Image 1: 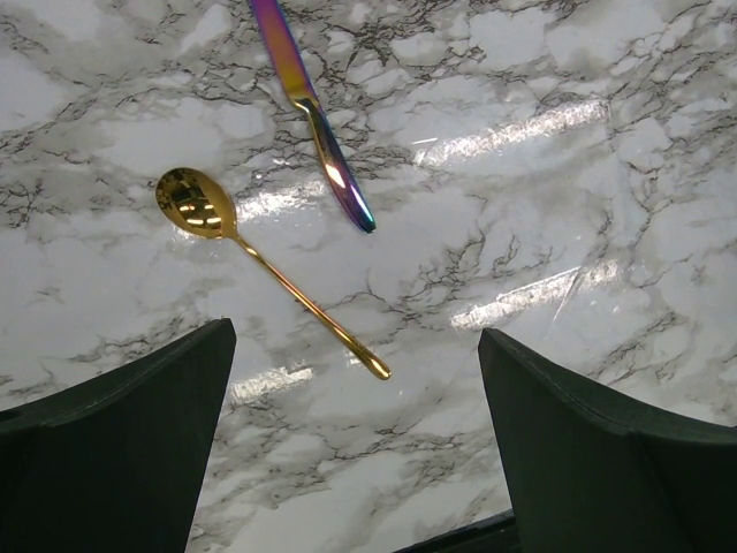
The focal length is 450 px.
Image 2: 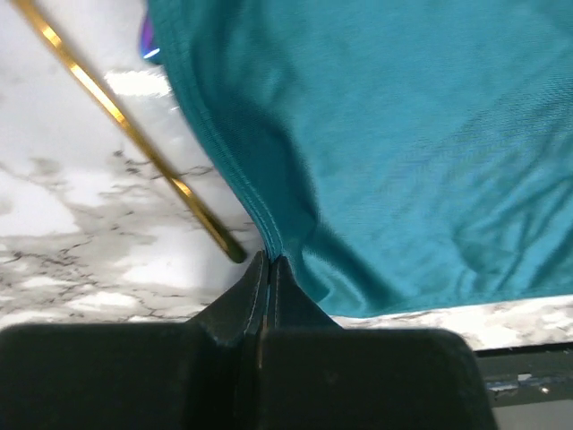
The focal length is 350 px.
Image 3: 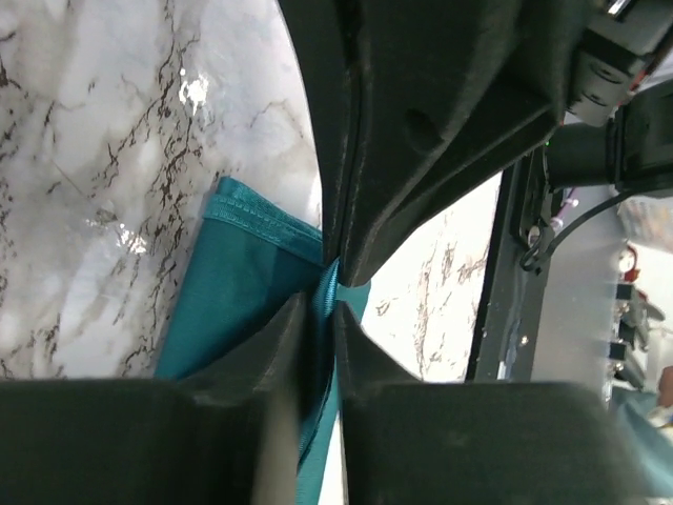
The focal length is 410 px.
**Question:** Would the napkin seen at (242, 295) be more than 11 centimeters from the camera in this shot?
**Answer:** Yes.

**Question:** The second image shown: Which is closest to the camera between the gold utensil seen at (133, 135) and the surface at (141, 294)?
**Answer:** gold utensil seen at (133, 135)

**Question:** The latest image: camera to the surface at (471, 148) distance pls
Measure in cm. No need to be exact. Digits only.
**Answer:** 10

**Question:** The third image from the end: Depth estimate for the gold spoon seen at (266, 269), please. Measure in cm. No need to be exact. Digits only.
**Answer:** 32

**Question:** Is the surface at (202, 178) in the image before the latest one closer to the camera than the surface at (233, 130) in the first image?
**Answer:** Yes.

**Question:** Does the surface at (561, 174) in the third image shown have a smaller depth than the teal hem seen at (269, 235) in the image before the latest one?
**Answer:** No.

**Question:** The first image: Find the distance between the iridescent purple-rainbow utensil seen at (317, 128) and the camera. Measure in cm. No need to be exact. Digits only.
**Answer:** 31

